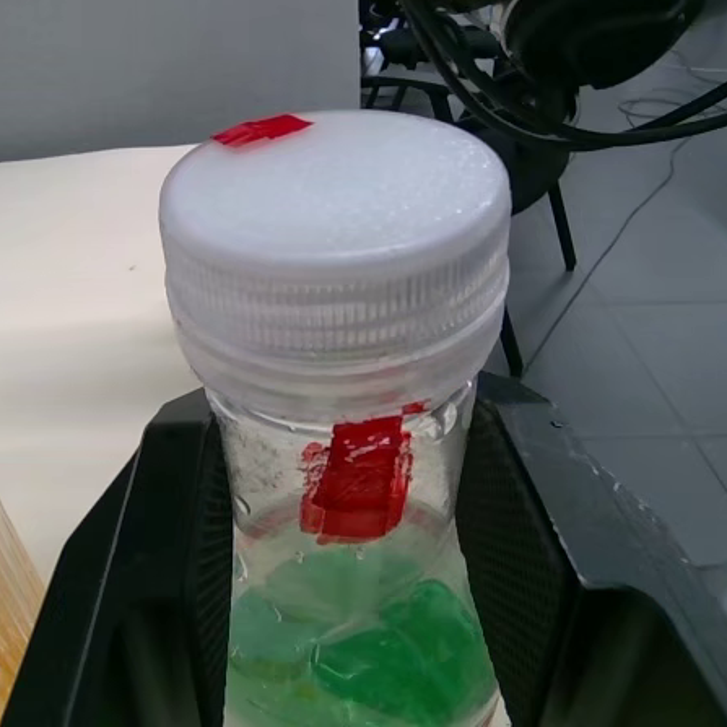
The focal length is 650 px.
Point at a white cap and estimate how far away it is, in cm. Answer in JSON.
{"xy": [337, 270], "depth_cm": 5.5}
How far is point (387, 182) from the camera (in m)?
0.07
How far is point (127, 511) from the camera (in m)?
0.07
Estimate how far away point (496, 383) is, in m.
0.08
